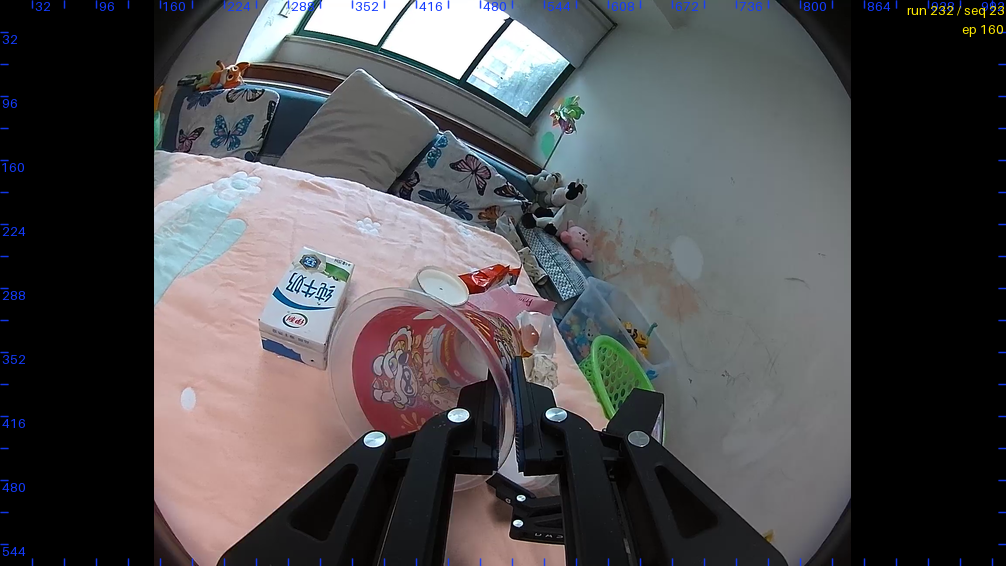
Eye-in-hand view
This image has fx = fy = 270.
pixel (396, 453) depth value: 67 millimetres
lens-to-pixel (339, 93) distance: 679 millimetres
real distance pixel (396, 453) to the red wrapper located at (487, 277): 237 millimetres
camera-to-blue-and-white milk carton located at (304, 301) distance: 182 millimetres
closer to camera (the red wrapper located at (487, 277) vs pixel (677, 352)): the red wrapper located at (487, 277)
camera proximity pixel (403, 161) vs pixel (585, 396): pixel (585, 396)
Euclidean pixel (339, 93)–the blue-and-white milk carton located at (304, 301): 1057 millimetres
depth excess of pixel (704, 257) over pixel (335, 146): 126 millimetres
